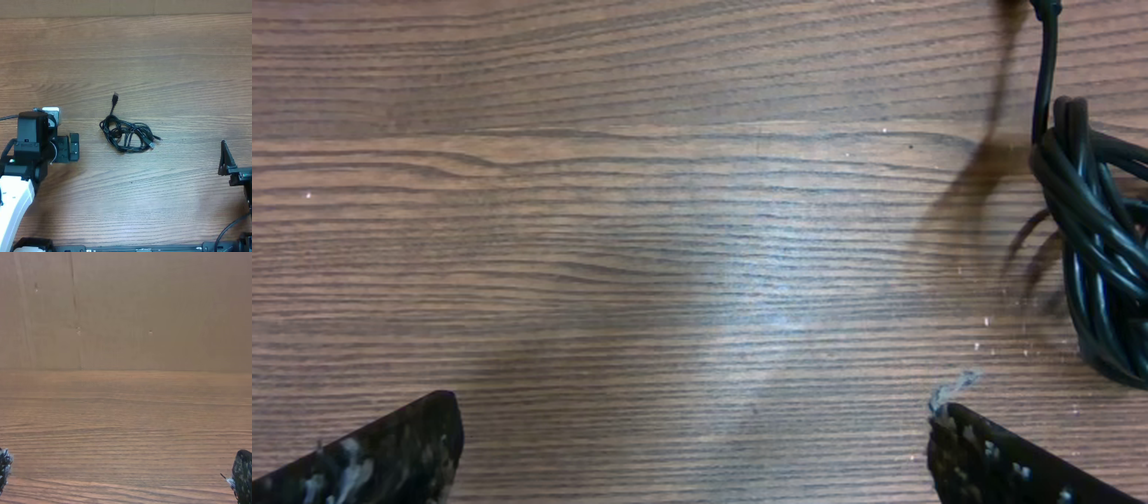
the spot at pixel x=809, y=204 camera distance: 8 inches
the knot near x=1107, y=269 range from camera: 5 inches
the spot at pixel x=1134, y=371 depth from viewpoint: 6 inches
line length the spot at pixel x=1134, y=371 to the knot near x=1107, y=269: 2 inches
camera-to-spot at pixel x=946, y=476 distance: 4 inches
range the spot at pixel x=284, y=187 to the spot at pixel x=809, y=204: 8 inches
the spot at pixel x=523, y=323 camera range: 7 inches
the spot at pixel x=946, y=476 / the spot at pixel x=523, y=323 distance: 6 inches
